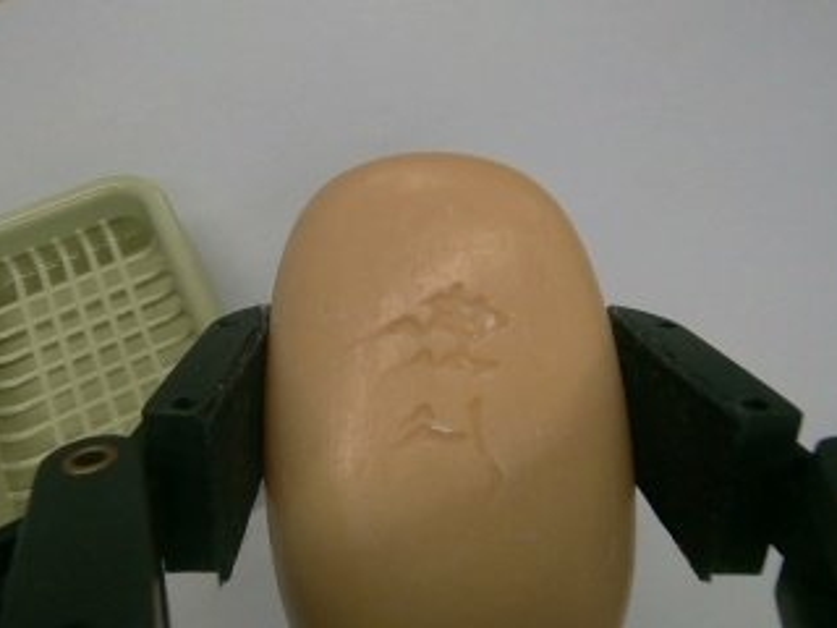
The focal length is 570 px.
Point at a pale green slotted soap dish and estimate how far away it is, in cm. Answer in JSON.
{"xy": [69, 307], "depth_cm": 19.8}
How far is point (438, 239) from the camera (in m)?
0.084
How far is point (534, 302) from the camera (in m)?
0.082
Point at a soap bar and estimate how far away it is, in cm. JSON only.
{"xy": [451, 472], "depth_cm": 7.2}
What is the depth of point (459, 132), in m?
0.258
